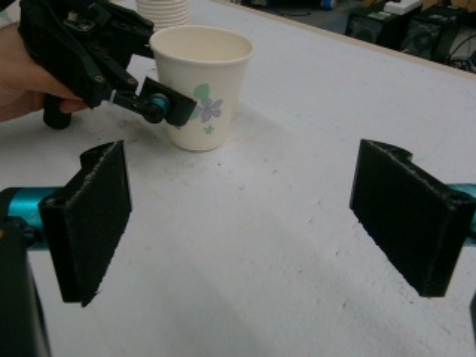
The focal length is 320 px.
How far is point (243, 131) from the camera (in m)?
0.29
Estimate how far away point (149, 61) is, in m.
0.41
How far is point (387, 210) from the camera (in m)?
0.09
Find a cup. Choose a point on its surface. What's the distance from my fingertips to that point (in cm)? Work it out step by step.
Where the fingertips would meet: pixel (240, 202), depth ≈ 11.2 cm
Cup: pixel (206, 79), depth ≈ 22.2 cm
Forward = object depth - fingertip depth = 22.2 - 11.2 = 11.0 cm
Right of the fingertips ≈ -1.5 cm
Down from the fingertips ≈ -7.7 cm
Straight-line distance = √(forward² + right² + down²) = √(11.0² + (-1.5)² + (-7.7)²) = 13.5 cm
